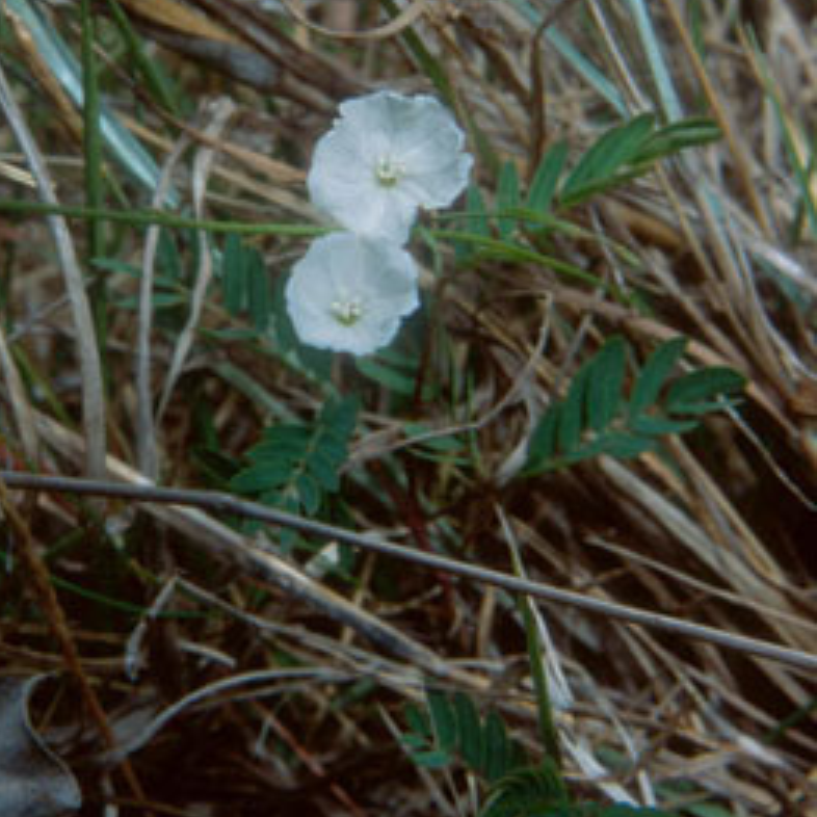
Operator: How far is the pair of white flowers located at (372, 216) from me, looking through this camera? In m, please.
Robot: 0.199 meters
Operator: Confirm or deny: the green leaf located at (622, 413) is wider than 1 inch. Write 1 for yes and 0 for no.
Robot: 0
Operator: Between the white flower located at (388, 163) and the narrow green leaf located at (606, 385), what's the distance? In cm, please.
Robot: 3.1 centimeters
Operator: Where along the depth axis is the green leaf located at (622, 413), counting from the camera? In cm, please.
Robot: 21.4 centimeters
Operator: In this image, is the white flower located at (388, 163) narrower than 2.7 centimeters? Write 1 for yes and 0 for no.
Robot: 1
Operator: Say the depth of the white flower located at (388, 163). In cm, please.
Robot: 20.1 centimeters
